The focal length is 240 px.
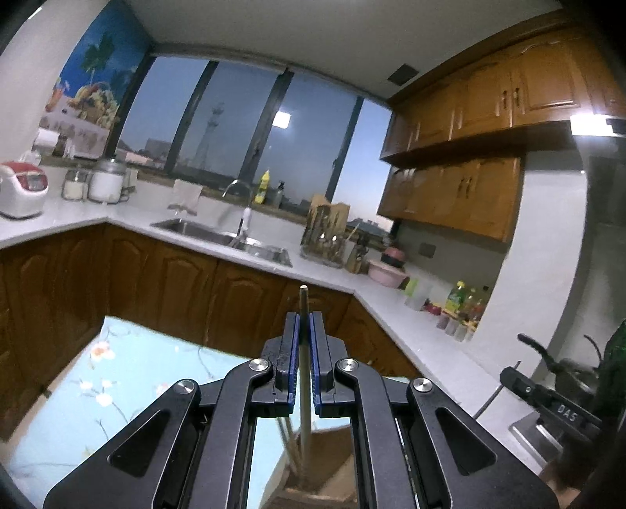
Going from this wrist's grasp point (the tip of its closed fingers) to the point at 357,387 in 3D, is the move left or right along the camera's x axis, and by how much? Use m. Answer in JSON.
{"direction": "right", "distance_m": 0.018}

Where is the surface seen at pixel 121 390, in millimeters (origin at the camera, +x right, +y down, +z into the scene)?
(-295, 218, 268)

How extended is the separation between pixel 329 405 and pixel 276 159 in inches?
73.60

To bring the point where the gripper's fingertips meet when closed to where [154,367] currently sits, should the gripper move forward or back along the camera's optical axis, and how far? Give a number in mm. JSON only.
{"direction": "forward", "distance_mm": 229}

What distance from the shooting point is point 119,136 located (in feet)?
4.769

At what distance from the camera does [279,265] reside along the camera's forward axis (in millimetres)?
1243

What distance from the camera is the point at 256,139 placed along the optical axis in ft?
5.539

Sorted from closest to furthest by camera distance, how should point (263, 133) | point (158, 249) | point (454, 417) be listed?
point (454, 417), point (158, 249), point (263, 133)

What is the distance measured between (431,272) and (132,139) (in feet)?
8.295

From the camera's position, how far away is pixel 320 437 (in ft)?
0.641

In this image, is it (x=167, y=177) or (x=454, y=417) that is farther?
(x=167, y=177)

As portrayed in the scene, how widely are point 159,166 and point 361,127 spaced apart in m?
1.680

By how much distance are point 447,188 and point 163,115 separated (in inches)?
83.30

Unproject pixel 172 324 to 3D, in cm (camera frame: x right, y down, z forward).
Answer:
(-71.0, 37.1, 116.0)

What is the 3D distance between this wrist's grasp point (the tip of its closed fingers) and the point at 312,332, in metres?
0.026

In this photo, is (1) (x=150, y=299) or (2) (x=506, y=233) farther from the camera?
(1) (x=150, y=299)

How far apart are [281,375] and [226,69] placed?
2252 millimetres

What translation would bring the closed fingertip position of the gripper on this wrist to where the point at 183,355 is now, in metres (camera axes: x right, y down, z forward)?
(-0.241, 0.166, 0.295)

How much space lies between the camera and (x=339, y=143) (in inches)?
70.77

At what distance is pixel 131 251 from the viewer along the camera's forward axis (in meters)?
1.041

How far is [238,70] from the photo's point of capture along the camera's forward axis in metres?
1.532

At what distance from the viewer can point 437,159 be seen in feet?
3.894

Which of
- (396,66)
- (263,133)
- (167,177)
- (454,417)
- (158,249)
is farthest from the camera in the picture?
(263,133)

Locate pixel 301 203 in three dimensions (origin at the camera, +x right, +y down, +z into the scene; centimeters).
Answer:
(0.0, -41.1, 182.2)

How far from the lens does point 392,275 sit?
1524 mm

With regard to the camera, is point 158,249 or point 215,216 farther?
point 215,216

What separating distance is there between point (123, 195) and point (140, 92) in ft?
3.272
